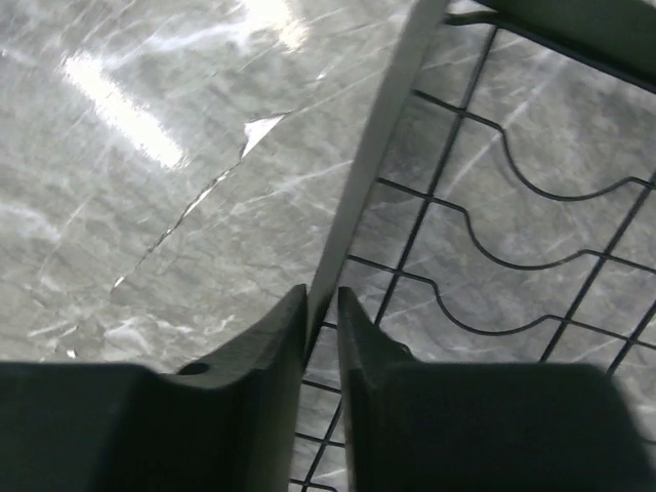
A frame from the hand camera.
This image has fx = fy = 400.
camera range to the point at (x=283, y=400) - 3.4 in
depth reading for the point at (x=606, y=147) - 7.2 in
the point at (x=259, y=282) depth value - 8.1 in
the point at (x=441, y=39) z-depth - 6.5 in
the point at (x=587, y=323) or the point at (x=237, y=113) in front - the point at (x=237, y=113)
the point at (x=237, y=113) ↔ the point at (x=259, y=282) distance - 3.2 in
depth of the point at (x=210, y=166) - 7.2 in
